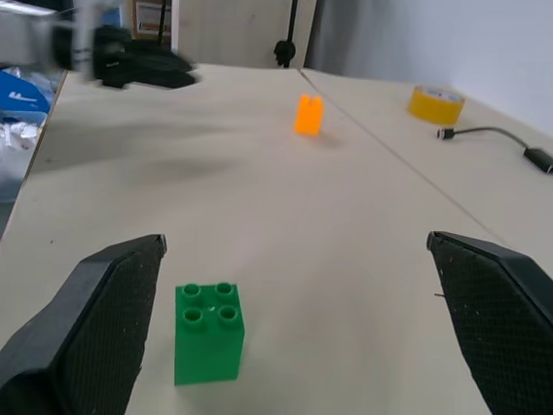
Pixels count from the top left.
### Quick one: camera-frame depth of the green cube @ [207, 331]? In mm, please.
170 millimetres

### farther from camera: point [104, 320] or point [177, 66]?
point [177, 66]

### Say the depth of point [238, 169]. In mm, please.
374 millimetres

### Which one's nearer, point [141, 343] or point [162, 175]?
point [141, 343]

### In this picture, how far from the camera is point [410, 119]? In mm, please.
609 millimetres

